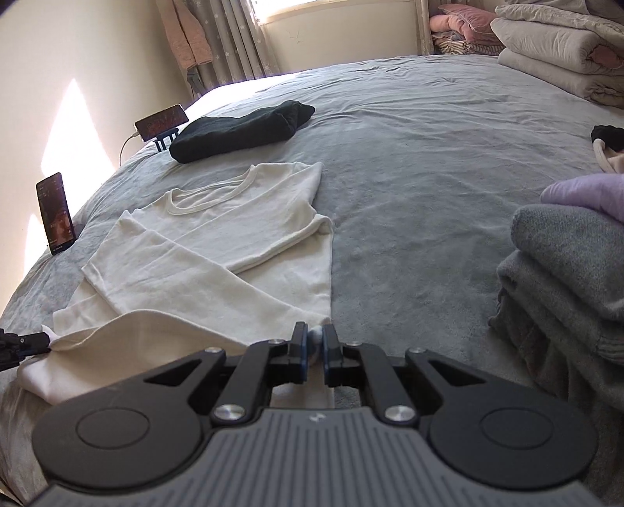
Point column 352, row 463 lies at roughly 4.2 centimetres from the camera.
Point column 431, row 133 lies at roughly 38.5 centimetres from the camera.
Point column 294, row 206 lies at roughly 28.6 centimetres from the camera.
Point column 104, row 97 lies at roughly 119.1 centimetres from the camera.
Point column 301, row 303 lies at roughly 20.4 centimetres from the camera.
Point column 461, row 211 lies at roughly 24.4 centimetres from the camera.
